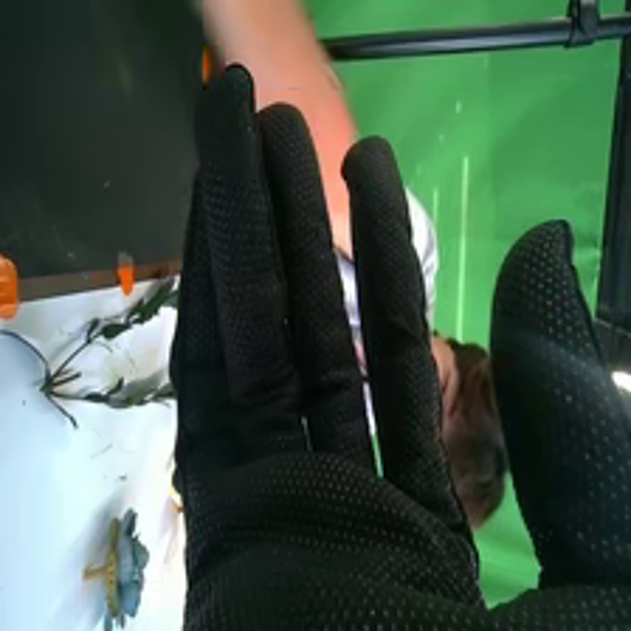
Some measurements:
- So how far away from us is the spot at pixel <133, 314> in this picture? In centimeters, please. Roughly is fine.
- 24 centimeters
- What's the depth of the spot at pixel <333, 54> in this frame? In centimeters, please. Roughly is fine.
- 46 centimeters
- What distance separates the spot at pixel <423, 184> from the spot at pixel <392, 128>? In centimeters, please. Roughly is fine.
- 17 centimeters
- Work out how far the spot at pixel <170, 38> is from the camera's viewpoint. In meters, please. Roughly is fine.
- 0.28 meters
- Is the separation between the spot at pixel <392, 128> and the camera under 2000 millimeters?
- yes
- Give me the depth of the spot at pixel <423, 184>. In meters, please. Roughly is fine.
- 1.19 meters
